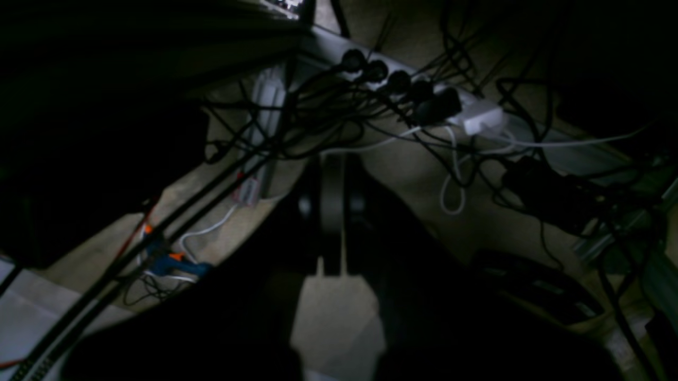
The scene depth at point 527,147 is 13 inches.
In this image, the depth of point 360,143 is roughly 14 inches.
As the crow flies, point 481,198 to point 527,147 is 3 inches.
Point 552,148 is at a depth of 13 inches.
Looking through the camera, point 481,202 is about 15 inches away.
Point 481,198 is at a depth of 14 inches.
